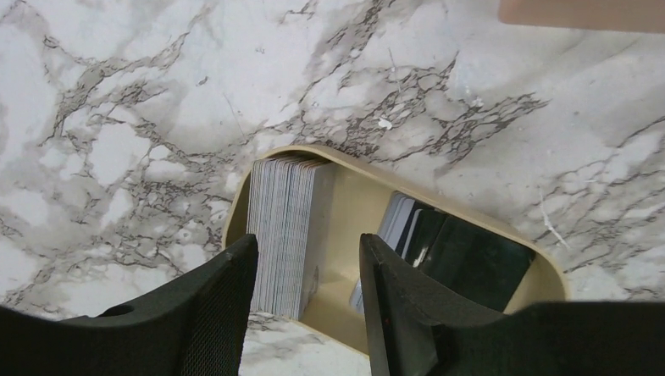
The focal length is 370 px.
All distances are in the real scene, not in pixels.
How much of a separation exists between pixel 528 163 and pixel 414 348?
0.614 feet

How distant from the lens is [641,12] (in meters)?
0.193

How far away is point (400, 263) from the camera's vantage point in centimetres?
10.9

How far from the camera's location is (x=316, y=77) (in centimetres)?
23.5

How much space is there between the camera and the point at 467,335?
0.044 m

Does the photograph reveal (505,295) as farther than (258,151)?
No

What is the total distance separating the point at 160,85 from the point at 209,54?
0.145ft

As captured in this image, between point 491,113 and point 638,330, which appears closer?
point 638,330

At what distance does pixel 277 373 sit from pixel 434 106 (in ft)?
0.733

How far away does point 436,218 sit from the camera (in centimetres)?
22.0

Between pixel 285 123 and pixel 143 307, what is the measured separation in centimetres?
18.3

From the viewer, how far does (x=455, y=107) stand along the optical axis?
0.221m

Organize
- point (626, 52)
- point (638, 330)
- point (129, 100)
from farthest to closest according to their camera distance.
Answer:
point (129, 100) > point (626, 52) > point (638, 330)

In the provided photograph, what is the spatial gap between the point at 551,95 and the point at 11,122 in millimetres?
392

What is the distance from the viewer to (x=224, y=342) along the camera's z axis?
9.7 centimetres

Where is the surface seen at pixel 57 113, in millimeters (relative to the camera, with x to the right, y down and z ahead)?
(-214, -58, 280)

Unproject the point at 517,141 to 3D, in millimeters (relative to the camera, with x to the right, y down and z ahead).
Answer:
(109, -28, 217)

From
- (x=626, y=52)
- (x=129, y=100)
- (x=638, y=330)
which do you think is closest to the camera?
(x=638, y=330)

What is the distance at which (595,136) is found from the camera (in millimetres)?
209

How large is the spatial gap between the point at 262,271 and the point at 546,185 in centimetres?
17.3

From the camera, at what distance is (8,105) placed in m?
0.289

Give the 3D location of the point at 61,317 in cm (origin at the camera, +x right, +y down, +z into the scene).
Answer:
(-23.8, 11.3, 31.3)

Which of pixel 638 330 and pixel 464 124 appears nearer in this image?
pixel 638 330
